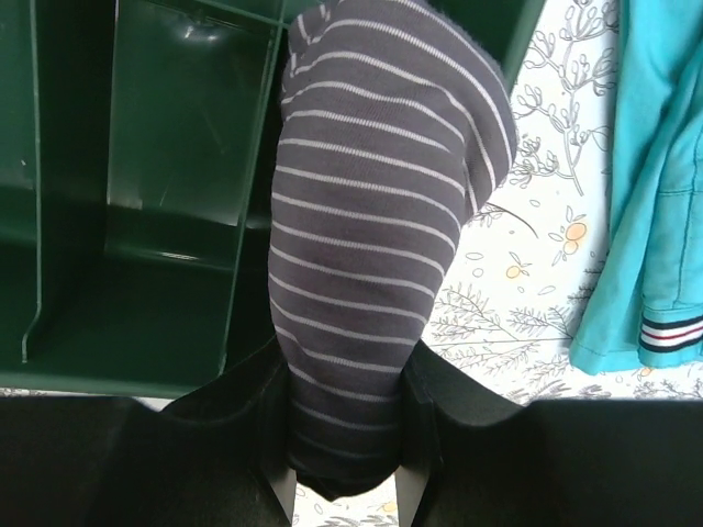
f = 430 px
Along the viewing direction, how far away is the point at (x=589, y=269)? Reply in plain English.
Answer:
I'd estimate 261 mm.
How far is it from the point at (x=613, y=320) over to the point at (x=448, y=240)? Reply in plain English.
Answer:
About 207 mm.
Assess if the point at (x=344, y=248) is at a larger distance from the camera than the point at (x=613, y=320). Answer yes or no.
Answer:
No
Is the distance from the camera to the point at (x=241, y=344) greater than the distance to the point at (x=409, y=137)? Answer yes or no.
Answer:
Yes
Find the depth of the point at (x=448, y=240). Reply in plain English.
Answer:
About 98 mm from the camera.
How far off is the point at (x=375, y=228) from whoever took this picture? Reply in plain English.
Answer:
Roughly 90 mm from the viewpoint.
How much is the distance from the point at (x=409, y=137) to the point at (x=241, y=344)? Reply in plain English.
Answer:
Best guess: 103 mm.
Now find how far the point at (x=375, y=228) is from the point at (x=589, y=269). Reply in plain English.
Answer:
The distance is about 222 mm.
